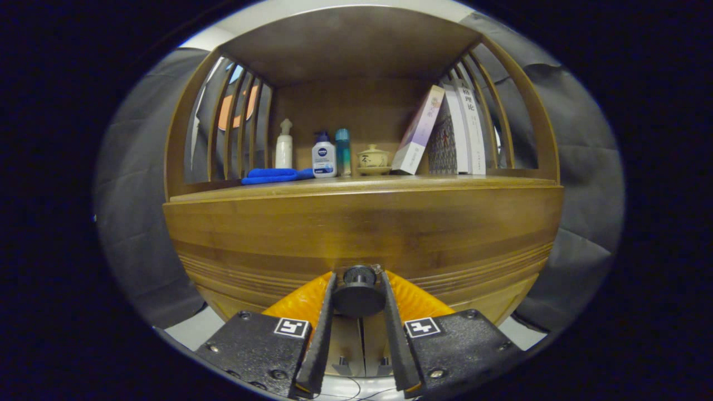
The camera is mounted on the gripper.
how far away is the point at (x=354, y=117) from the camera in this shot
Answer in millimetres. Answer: 458 millimetres
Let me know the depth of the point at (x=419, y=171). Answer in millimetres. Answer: 484 millimetres
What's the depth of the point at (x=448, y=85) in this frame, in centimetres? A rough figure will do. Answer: 28 centimetres
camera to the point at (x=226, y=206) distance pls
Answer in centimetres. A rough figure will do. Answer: 14 centimetres
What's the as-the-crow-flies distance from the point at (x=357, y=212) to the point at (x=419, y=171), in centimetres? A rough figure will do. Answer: 40 centimetres
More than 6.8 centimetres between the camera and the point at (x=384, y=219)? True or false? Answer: true
